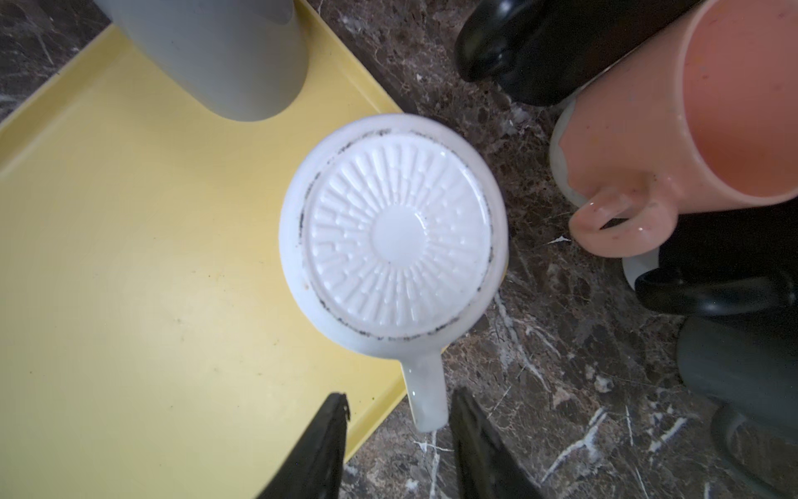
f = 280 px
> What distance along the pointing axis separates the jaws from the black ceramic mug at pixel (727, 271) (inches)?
2.2 in
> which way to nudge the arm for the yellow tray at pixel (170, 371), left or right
Left
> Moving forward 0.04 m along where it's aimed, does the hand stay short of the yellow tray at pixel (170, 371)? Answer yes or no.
Yes
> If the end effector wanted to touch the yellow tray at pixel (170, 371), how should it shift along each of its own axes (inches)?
Left 5.6 in, down 2.3 in, forward 2.5 in
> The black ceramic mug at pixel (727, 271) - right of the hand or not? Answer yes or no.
Yes
